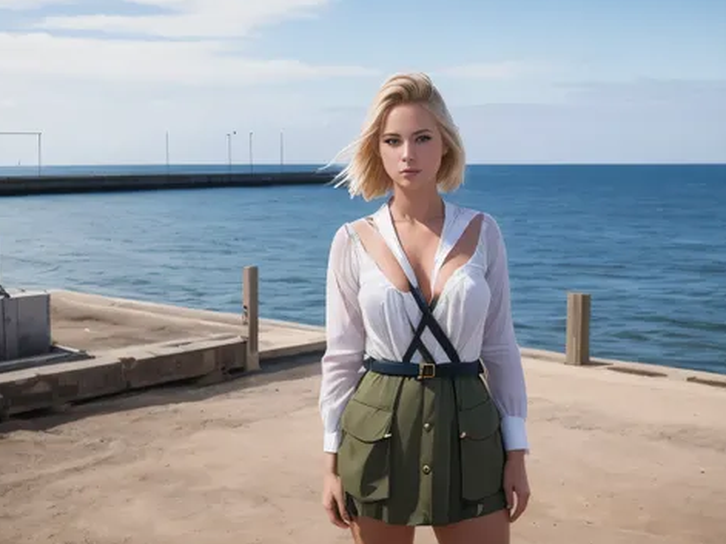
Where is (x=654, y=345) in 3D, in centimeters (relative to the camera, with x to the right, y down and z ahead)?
(719, 182, 2396)

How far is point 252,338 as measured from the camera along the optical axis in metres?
10.4

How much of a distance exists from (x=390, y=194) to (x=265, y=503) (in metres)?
3.66

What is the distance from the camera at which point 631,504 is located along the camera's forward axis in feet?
20.6

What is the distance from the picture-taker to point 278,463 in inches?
283

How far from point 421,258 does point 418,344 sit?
0.88ft

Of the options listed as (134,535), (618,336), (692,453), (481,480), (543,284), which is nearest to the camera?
(481,480)

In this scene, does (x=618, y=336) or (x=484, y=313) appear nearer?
(x=484, y=313)

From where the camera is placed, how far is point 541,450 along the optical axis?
7.55 metres

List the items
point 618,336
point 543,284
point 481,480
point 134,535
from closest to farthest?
point 481,480, point 134,535, point 618,336, point 543,284

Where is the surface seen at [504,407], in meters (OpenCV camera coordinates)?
(0.40, 0.38, 2.73)

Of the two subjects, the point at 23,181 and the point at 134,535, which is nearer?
the point at 134,535

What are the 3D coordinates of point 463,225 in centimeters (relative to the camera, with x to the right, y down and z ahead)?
(29, -13, 276)

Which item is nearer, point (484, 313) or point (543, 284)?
point (484, 313)

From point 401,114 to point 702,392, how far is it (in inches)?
313

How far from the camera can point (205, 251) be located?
47284 millimetres

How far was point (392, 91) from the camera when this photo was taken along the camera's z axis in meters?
2.73

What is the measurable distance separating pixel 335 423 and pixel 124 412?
248 inches

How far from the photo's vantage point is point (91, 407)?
8.79m

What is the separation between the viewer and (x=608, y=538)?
18.7 ft

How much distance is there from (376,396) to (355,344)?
0.19 meters

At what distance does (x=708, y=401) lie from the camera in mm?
9355

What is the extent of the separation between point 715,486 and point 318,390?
3942 millimetres
